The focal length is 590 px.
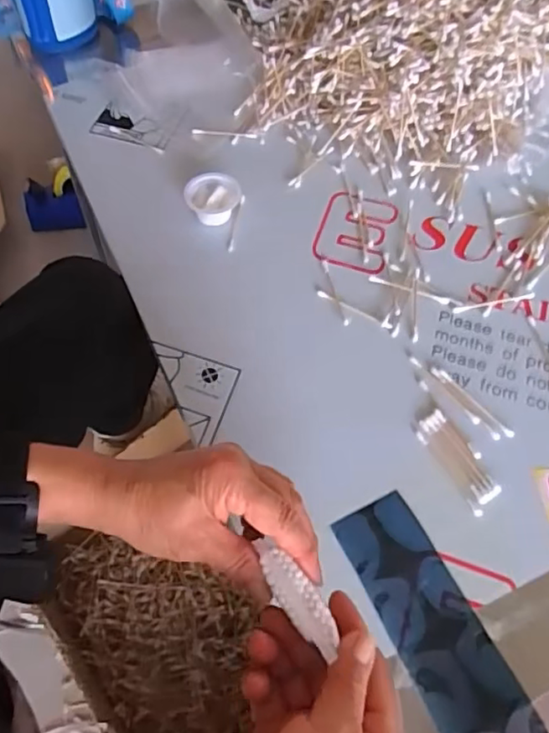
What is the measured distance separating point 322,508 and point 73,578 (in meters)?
0.507

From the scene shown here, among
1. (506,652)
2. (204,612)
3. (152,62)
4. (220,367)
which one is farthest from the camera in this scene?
(204,612)

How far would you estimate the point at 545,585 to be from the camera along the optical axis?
446 mm

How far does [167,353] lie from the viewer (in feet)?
1.655

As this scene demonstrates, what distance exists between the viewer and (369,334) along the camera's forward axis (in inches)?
20.72

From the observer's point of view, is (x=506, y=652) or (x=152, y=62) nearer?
(x=506, y=652)

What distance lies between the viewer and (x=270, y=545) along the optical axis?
0.347 m

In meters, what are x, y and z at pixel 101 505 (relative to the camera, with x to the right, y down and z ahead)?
(-0.100, 0.076, 0.331)

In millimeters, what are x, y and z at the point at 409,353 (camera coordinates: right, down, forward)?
(111, -15, 520)

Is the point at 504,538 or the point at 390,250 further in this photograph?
the point at 390,250

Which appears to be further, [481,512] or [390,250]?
[390,250]

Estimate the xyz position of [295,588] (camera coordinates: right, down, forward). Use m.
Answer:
(0.008, 0.119, 0.338)

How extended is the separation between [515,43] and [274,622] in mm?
543

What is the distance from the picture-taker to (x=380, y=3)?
1.828 feet

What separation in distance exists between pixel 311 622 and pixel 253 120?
517 mm

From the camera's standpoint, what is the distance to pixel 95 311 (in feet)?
1.967

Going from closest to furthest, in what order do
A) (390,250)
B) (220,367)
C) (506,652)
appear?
(506,652) < (220,367) < (390,250)

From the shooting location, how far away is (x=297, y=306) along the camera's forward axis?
1.773ft

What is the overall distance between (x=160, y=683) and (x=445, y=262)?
23.53 inches

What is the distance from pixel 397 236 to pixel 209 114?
0.258m

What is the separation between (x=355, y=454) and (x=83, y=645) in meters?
0.503

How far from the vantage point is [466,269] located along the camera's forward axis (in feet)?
1.849

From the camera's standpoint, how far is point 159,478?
1.099ft
